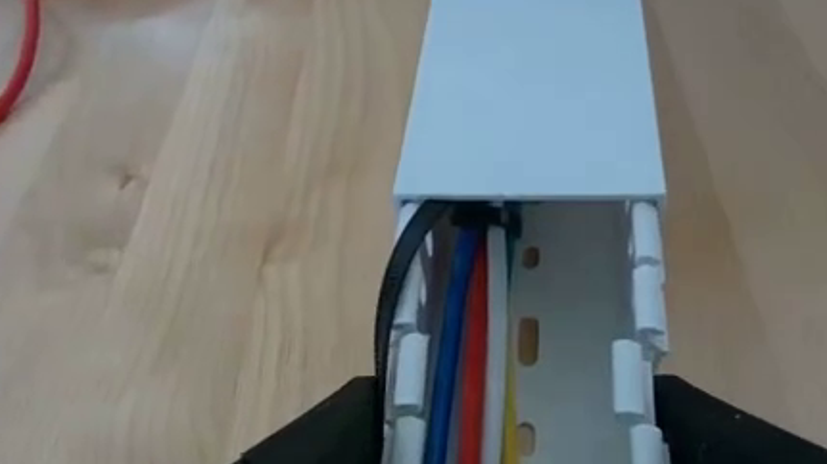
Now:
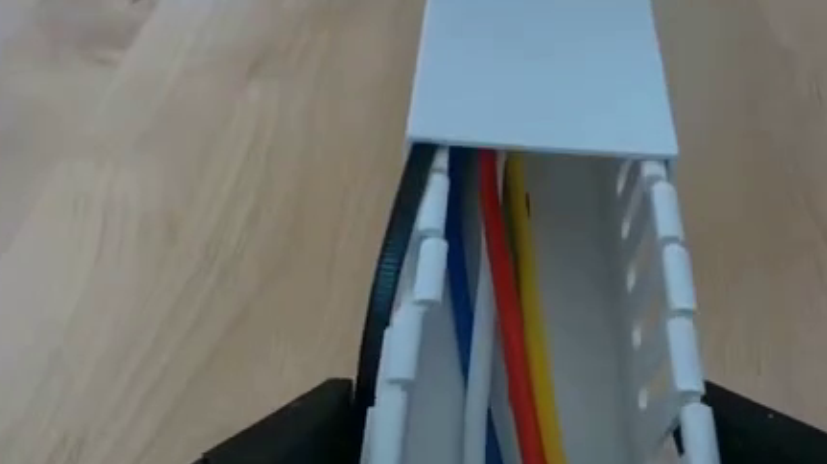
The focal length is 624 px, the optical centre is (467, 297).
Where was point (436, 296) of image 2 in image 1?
moved
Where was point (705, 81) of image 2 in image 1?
[770, 182]
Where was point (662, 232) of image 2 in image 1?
moved
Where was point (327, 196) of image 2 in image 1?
hidden
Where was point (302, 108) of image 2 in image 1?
[328, 290]
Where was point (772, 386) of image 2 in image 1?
out of view
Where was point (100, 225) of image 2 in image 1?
out of view
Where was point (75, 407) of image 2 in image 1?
out of view
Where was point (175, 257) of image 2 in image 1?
out of view
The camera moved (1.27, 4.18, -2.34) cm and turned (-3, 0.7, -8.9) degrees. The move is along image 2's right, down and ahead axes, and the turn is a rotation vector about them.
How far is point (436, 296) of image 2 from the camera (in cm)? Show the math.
In image 1: it moved, so can't triangulate
Depth by eye ≈ 10.1 cm
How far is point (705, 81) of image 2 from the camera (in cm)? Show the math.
In image 1: (770, 182)
Lens distortion: small
With the camera's turn undone = (770, 182) rotated by (3, -0.7, 8.9) degrees = (780, 197)
Disparity in y = 197 - 81 = 116 px
Pixels from centre = 197 - 297 = -100 px
Depth = (focal length * move down - pixels from centre * move ahead) / disparity = (624 * 4.18 - (-100) * (-2.34)) / 116 = (2608.32 - 234) / 116 = 2374.32 / 116 = 20.5 cm
